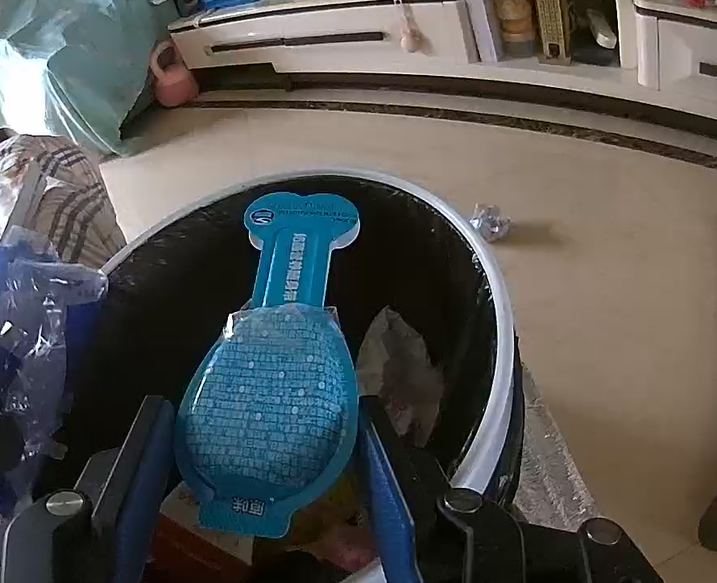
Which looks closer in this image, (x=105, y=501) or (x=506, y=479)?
(x=105, y=501)

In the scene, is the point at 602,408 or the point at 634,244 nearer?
the point at 602,408

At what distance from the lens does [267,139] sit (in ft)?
4.499

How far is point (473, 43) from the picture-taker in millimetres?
1096

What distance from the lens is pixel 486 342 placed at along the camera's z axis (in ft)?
0.523

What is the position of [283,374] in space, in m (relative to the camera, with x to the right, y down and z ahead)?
(-0.017, 0.019, 0.114)

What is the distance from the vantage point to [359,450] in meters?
0.110

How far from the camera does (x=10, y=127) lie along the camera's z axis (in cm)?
174.0

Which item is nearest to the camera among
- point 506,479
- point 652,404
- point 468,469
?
point 468,469

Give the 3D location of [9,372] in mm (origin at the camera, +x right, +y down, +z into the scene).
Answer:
(-111, 27, 129)

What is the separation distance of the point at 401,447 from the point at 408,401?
0.548 ft

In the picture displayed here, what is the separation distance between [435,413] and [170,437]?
7.32 inches

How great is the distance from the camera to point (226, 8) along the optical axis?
1.445m

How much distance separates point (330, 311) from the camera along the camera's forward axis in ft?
0.429

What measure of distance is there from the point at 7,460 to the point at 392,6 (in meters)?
1.262

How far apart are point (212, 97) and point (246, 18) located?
417mm

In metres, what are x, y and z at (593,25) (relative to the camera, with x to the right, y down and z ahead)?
(0.624, -0.642, 1.017)

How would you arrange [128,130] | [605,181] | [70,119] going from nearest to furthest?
[605,181] → [70,119] → [128,130]

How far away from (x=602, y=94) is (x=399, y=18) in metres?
0.532

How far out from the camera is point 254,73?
1.567 m

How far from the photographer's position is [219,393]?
111 mm

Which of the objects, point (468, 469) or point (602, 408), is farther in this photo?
point (602, 408)

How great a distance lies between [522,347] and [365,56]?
939 millimetres
